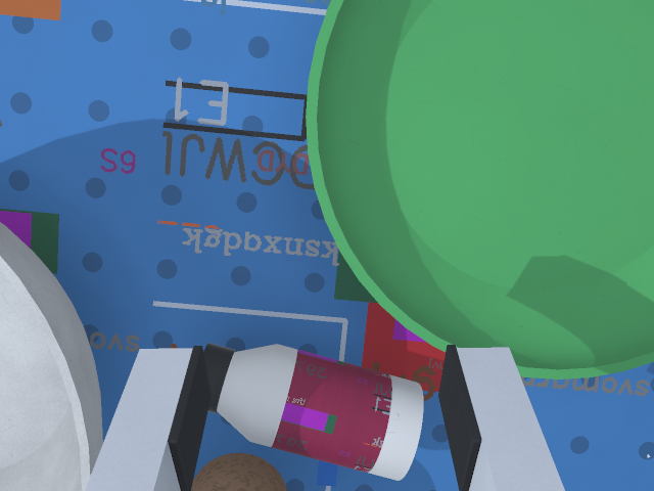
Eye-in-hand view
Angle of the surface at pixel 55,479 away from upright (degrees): 30
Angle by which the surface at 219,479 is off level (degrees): 85
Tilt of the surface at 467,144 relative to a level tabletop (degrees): 0
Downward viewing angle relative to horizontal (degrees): 82
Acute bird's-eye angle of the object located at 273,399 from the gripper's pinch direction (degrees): 16
